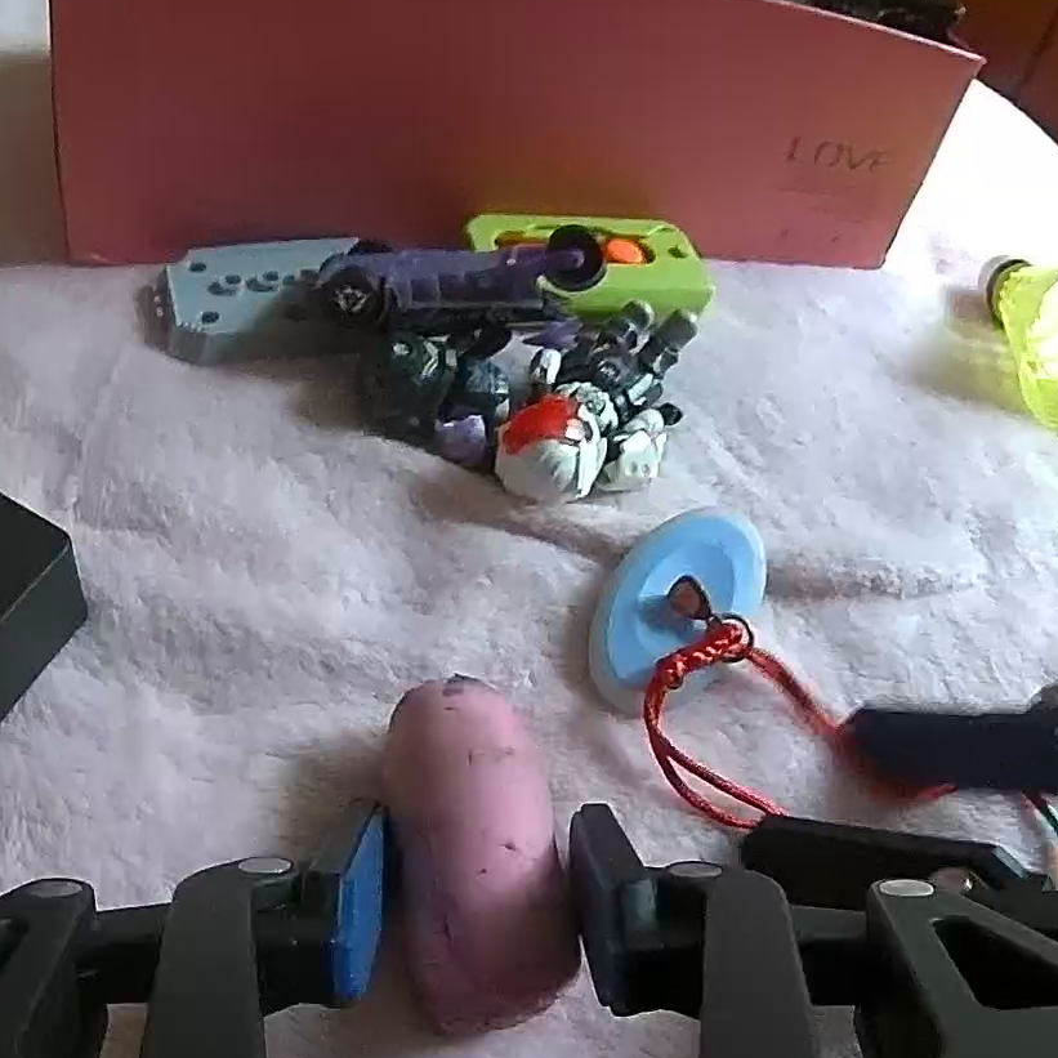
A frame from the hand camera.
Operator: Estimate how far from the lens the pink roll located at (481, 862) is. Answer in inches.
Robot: I'd say 5.2 in.
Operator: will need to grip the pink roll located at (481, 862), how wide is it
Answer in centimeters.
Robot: About 2.4 cm, judging by the image.
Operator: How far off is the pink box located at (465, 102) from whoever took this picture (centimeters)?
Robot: I'd say 23.1 cm.
